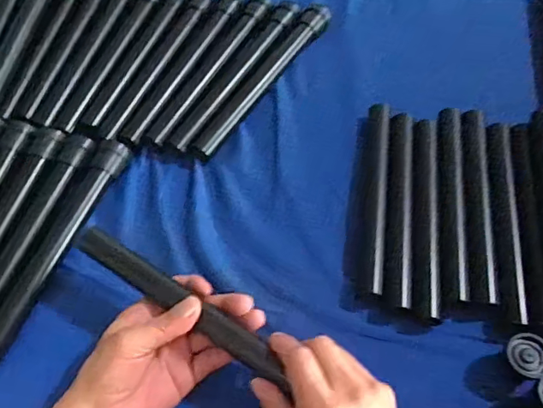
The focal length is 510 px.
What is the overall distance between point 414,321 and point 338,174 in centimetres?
16.8

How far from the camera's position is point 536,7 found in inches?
25.40

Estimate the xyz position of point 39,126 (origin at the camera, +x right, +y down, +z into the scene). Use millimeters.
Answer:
(-249, -83, 556)

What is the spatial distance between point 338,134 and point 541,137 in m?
0.200

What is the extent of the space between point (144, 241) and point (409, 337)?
26.5 centimetres

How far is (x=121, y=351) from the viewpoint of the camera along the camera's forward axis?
0.379m

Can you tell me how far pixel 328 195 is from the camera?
523 millimetres

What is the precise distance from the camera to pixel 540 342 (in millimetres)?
411

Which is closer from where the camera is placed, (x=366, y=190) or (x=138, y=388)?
(x=138, y=388)

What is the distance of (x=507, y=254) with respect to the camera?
465 millimetres

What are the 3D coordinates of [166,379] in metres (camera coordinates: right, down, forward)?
(-0.085, 0.141, 0.411)

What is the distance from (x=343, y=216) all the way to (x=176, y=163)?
0.606 feet

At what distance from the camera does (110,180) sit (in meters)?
0.532

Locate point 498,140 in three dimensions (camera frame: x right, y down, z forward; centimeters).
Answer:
(23.4, -6.6, 52.9)

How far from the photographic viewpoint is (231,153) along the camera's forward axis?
553mm

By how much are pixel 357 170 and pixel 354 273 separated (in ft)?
0.378

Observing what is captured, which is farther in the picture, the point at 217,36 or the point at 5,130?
the point at 217,36

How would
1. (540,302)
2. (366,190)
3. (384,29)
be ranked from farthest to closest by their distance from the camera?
(384,29), (366,190), (540,302)

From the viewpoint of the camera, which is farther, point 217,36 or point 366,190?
point 217,36

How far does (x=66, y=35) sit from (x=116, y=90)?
0.375 ft

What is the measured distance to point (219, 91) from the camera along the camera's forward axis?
583mm

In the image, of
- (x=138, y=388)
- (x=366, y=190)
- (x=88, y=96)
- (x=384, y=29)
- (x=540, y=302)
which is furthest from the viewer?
(x=384, y=29)

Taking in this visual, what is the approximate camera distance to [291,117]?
575 millimetres
